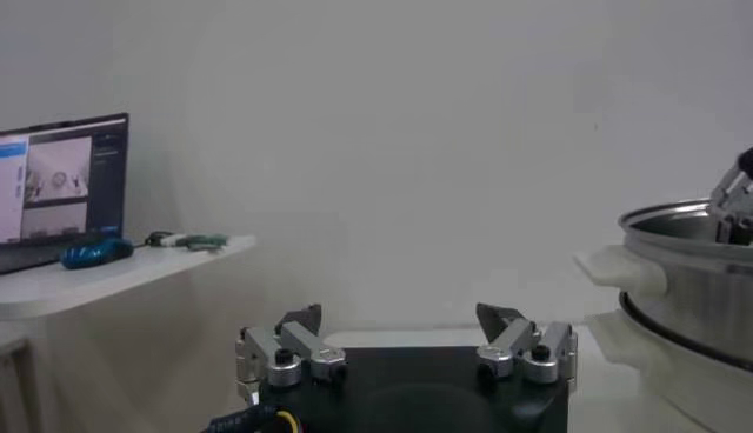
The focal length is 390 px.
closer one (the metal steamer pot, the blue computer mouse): metal steamer pot
